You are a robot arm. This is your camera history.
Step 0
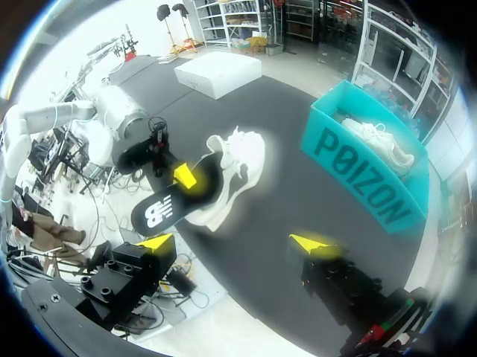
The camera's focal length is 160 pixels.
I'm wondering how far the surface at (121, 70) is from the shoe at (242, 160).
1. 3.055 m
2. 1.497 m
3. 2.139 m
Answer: 1
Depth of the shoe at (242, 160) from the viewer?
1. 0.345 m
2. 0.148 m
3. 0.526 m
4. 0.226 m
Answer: 1
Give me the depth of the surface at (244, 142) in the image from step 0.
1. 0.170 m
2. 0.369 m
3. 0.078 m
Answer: 2
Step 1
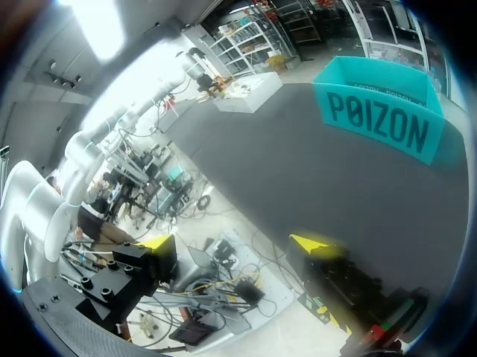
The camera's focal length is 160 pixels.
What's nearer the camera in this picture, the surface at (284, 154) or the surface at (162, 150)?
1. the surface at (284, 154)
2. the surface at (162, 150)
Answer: 1
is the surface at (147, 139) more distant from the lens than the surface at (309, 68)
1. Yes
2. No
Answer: 1
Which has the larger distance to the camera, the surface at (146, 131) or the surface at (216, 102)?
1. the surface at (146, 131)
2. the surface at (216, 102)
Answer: 1
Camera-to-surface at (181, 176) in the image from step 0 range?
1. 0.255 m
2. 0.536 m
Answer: 1
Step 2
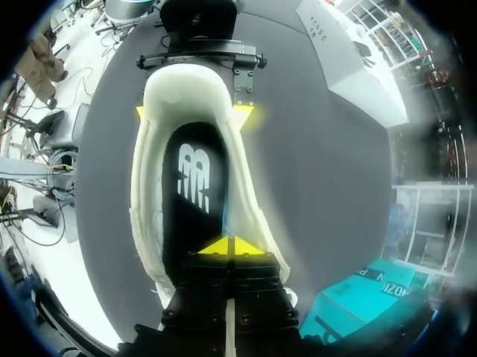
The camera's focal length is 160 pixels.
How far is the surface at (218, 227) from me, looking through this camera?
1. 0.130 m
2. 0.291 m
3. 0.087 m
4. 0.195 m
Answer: 1
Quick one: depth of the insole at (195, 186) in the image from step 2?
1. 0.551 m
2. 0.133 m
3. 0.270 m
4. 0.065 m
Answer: 2
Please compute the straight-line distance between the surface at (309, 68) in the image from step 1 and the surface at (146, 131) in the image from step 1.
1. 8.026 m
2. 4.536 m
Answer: 2
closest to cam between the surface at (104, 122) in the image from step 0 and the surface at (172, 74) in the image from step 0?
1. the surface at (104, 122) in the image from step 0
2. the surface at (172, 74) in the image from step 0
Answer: 1
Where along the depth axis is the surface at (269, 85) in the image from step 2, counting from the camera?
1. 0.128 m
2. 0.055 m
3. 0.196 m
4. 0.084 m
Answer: 3
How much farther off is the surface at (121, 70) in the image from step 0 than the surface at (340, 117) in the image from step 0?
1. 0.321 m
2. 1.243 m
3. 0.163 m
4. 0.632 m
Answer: 2
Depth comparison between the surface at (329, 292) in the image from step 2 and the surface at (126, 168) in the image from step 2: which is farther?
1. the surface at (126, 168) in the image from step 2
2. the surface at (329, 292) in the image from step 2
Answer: 2
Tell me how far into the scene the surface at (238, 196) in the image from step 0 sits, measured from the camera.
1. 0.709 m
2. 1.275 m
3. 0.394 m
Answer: 3
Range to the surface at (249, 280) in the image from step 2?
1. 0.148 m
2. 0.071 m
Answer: 2
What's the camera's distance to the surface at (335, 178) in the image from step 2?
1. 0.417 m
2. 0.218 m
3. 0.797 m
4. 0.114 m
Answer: 2
